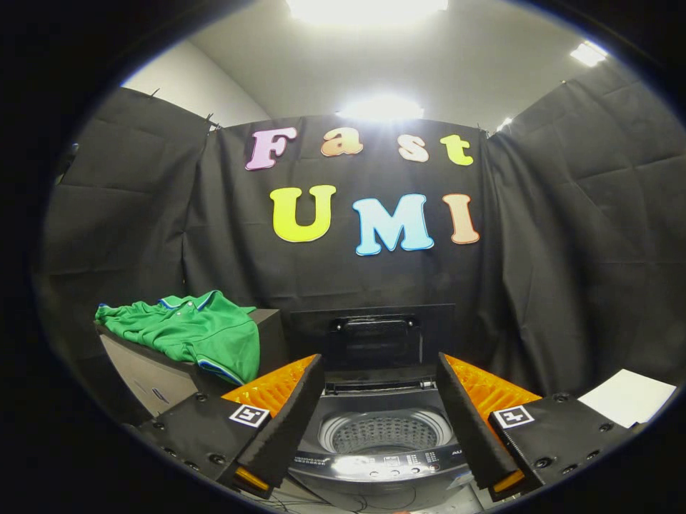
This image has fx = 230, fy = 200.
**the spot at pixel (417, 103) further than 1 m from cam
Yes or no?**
Yes

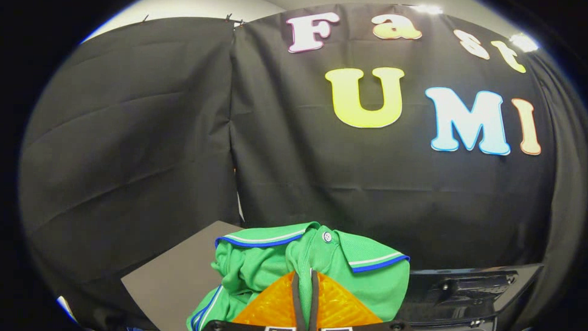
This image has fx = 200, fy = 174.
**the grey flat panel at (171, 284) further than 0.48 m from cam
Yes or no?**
No

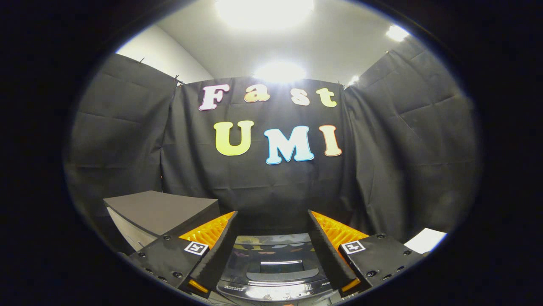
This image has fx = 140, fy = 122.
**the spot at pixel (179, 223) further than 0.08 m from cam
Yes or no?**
Yes

